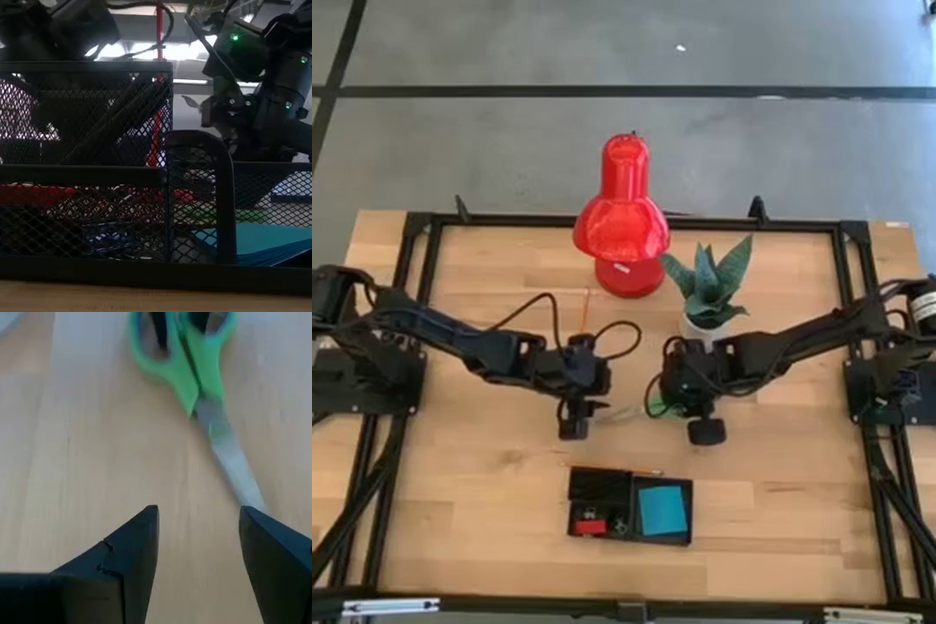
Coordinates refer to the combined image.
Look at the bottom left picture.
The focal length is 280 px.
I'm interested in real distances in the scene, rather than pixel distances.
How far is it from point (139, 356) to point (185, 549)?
125mm

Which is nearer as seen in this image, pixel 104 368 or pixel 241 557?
pixel 241 557

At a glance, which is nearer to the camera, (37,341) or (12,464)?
(12,464)

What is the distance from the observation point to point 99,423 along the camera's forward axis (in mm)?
181

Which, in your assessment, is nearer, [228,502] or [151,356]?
[228,502]

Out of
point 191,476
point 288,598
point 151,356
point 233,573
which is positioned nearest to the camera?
point 288,598

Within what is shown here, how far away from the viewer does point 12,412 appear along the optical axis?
192 millimetres

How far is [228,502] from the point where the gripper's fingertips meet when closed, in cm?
5.2

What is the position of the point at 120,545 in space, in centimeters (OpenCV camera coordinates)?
(-0.9, 2.0, 7.2)

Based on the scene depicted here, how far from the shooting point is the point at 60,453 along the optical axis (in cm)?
17.7

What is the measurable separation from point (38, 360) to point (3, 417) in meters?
0.048

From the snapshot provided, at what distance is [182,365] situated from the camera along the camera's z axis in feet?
0.567

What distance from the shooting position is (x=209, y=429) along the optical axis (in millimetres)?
166

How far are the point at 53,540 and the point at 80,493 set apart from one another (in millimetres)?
30

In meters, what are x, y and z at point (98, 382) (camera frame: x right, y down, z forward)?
(-0.038, -0.057, 0.191)

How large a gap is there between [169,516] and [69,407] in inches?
3.84

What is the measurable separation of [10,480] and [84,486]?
0.154 feet

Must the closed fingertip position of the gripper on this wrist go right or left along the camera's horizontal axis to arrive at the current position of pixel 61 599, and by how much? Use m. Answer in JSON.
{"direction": "left", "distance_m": 0.029}

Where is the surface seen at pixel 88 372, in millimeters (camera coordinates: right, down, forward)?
(-46, -65, 195)

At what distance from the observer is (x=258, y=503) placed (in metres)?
0.148

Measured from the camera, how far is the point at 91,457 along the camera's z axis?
0.571ft

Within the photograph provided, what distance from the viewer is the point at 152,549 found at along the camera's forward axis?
0.087 metres

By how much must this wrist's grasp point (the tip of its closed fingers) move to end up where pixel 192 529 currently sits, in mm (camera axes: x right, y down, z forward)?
(3, 14, 45)

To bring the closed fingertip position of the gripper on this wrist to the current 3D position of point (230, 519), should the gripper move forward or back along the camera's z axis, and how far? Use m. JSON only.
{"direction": "forward", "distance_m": 0.044}

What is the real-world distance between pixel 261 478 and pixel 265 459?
1.1 cm

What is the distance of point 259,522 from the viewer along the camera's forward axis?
0.085m

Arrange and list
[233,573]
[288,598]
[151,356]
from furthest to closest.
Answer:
[151,356], [233,573], [288,598]
